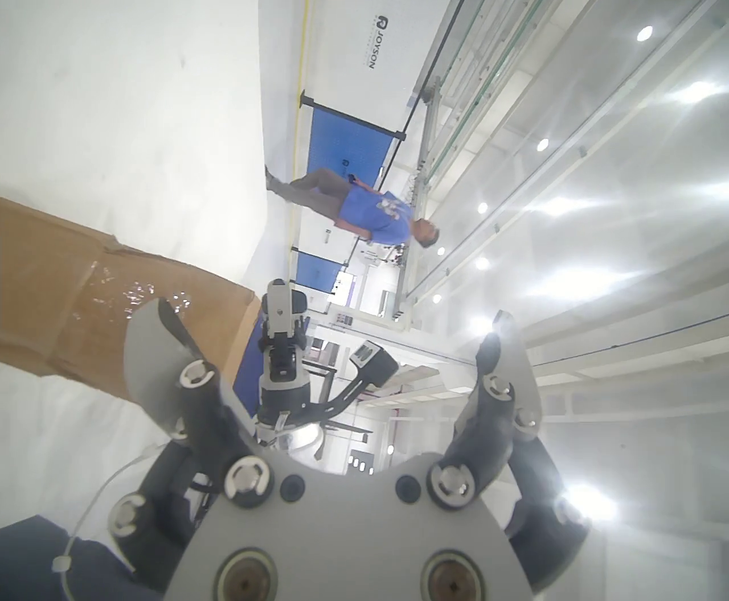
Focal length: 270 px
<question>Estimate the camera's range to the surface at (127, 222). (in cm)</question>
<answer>24.2 cm</answer>
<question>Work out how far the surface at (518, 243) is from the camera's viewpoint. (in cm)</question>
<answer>489.9 cm</answer>
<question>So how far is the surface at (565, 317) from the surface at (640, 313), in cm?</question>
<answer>98.3 cm</answer>
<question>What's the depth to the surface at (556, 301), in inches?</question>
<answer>174.5 in</answer>
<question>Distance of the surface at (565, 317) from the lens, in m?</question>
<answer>4.415 m</answer>
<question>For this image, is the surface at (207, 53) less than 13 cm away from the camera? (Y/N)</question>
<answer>N</answer>
